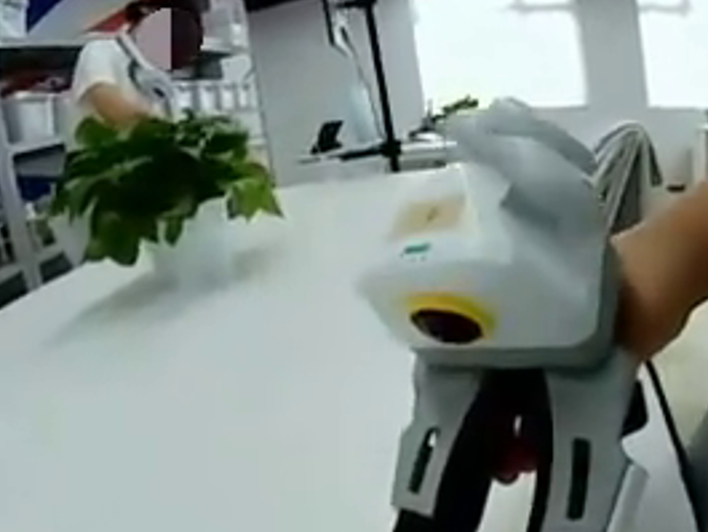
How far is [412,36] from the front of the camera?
17.654 ft

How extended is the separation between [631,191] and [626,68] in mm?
4723

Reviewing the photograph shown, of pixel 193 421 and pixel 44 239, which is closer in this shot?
pixel 193 421

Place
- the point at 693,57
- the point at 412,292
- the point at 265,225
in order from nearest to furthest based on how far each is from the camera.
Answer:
the point at 412,292
the point at 265,225
the point at 693,57

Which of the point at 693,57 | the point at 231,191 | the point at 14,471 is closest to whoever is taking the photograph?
the point at 14,471

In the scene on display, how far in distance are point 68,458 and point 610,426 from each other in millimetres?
412

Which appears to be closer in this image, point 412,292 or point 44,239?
point 412,292

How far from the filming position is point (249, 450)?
0.37 meters

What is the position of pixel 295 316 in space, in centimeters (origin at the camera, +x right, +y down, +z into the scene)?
(-6.7, 5.6, 63.6)

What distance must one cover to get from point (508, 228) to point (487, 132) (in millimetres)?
30

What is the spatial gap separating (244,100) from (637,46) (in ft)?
12.20

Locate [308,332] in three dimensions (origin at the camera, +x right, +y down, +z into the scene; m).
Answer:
(-0.047, 0.069, 0.583)

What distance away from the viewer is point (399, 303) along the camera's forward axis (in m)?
0.17

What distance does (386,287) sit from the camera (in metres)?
0.17

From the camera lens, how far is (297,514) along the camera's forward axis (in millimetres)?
296

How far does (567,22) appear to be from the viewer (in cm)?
495.7

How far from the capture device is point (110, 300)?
90.6cm

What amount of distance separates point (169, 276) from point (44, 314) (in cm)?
29.0

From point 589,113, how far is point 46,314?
17.277ft

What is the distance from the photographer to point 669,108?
15.893 feet

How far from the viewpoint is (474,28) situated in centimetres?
520.7

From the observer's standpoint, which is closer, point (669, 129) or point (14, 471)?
point (14, 471)

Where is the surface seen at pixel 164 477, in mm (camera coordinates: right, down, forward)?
(-134, 140, 356)
